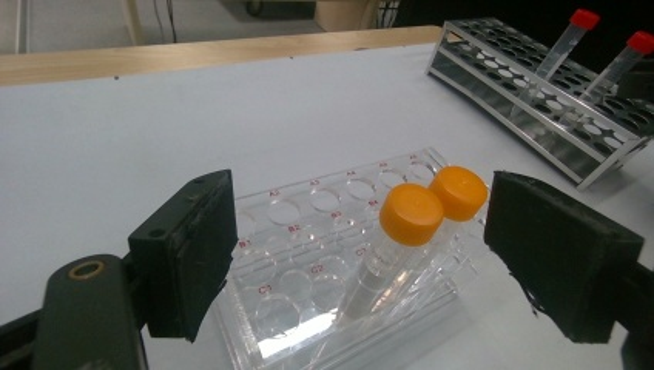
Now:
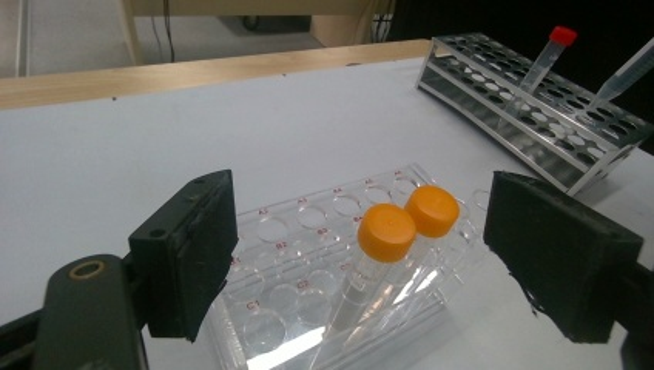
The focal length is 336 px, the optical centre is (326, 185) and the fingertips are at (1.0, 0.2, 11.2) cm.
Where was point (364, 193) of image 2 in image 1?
[379, 176]
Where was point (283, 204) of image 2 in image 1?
[294, 185]
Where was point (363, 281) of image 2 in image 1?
[380, 266]
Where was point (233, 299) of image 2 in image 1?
[244, 284]
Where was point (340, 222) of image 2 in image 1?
[354, 206]
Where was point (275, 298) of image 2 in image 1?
[285, 284]
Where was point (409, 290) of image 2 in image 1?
[424, 278]
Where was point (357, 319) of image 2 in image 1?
[371, 307]
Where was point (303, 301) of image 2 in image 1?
[316, 286]
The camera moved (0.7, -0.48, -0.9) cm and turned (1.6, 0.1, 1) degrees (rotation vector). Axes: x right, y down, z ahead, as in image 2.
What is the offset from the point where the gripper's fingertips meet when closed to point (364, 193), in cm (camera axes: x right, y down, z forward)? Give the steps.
Same point in image 1: (379, 176)
Lens distortion: small
Without the rotation = (379, 176) rotated by (-1.6, -0.1, -1) degrees = (378, 184)
Shift in x = 378 - 364 = 14 px
Pixels from centre = 378 - 326 = 52 px
Depth = (focal length * move right - pixels from centre * move ahead) / shift = (336 * 0.7 - 52 * (-0.9)) / 14 = (235.2 - (-46.8)) / 14 = 282 / 14 = 20.1 cm
Right of the camera = (x - centre x) * depth / focal length = (364 - 326) * 20.1 / 336 = 2.3 cm
Down from the camera = (y - centre y) * depth / focal length = (193 - 185) * 20.1 / 336 = 0.5 cm
From the fingertips = (right, down, depth) - fingertips = (2.3, 0.5, 20.1) - (1.0, 0.2, 11.2) = (1.3, 0.3, 8.9) cm
Between the fingers? no
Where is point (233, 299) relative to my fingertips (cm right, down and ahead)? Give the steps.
Same point in image 1: (244, 284)
Lens distortion: small
Without the rotation = (244, 284) rotated by (-1.6, -0.1, -1) degrees = (244, 296)
Shift in x = 244 - 233 = 11 px
Pixels from centre = 244 - 326 = -82 px
Depth = (focal length * move right - pixels from centre * move ahead) / shift = (336 * 0.7 - (-82) * (-0.9)) / 11 = (235.2 - 73.8) / 11 = 161.4 / 11 = 14.7 cm
Right of the camera = (x - centre x) * depth / focal length = (233 - 326) * 14.7 / 336 = -4.1 cm
Down from the camera = (y - centre y) * depth / focal length = (299 - 185) * 14.7 / 336 = 5.0 cm
From the fingertips = (right, down, depth) - fingertips = (-4.1, 5.0, 14.7) - (1.0, 0.2, 11.2) = (-5.1, 4.8, 3.5) cm
Between the fingers? no
